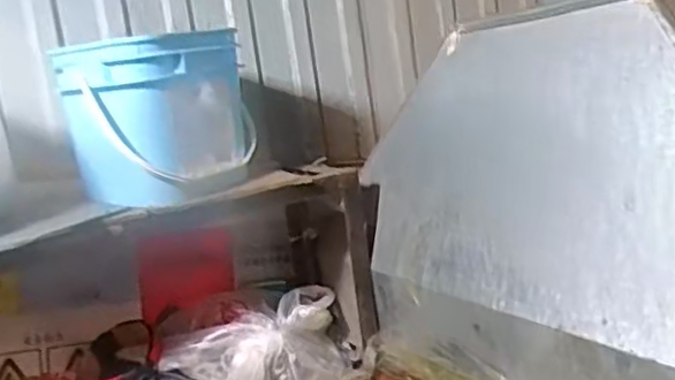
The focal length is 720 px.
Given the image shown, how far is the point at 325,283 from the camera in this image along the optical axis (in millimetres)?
1200

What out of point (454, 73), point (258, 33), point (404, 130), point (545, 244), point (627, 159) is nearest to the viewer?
point (627, 159)

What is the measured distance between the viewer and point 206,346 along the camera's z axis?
3.349ft

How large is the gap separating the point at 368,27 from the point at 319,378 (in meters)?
0.641

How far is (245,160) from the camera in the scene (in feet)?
3.375

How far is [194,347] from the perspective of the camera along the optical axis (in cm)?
102.5

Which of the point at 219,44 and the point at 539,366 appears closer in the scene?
the point at 539,366

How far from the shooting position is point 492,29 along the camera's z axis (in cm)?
89.3

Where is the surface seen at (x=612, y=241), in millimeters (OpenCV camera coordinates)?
(256, 48, 673)

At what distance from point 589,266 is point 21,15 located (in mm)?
880

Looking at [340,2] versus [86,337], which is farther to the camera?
[340,2]

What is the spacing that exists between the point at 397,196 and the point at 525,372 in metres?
0.334

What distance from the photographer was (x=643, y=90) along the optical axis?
0.665m

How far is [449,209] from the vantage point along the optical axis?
35.85 inches

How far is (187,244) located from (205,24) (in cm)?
36.7

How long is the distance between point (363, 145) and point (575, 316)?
70.3 cm

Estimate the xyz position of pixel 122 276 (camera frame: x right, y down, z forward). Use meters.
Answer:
(-0.329, 0.133, 1.105)

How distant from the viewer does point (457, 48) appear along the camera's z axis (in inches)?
36.69

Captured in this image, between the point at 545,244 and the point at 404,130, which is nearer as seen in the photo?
the point at 545,244

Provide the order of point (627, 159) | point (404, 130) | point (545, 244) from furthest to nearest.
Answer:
1. point (404, 130)
2. point (545, 244)
3. point (627, 159)

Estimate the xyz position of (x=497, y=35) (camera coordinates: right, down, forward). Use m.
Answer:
(0.195, -0.189, 0.882)

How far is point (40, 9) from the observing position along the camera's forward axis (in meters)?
1.098

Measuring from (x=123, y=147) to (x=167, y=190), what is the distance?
27.2cm
